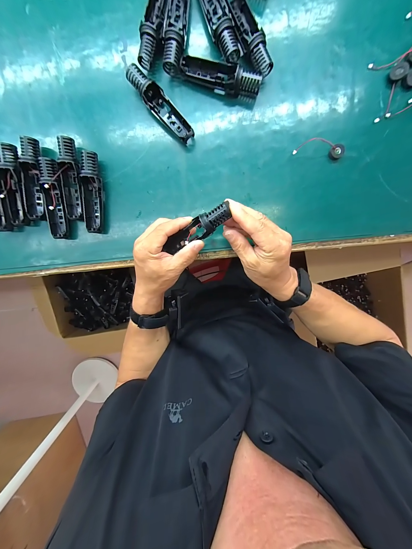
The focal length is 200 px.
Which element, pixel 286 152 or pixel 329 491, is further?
pixel 286 152

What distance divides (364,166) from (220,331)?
1.185 ft

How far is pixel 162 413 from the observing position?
22.9 centimetres

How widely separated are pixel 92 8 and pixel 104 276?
72.7 centimetres

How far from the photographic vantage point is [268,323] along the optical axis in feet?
1.209

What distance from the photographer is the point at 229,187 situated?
1.073ft

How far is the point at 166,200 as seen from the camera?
33.3 cm

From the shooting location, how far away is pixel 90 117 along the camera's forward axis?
31.8cm

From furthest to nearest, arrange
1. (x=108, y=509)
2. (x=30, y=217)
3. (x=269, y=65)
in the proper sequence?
(x=30, y=217) → (x=269, y=65) → (x=108, y=509)

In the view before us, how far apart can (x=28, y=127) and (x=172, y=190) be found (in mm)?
257

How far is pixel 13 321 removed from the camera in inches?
53.99

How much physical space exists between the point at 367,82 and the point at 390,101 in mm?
45

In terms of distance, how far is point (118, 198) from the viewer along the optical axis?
33.5 cm

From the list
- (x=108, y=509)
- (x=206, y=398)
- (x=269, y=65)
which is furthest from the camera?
(x=269, y=65)

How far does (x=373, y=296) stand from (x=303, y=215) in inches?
36.02

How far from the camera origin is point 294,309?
327 mm

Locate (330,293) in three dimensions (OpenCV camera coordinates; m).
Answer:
(0.205, 0.032, 0.321)

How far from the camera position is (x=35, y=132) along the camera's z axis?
1.056ft

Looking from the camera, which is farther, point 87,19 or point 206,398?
point 87,19

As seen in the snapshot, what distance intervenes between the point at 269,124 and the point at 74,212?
35.2 cm

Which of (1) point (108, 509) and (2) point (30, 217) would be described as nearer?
(1) point (108, 509)

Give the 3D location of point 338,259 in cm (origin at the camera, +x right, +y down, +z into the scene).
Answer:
(60.8, -6.8, 90.0)

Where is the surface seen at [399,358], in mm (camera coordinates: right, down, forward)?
(272, 118, 275)
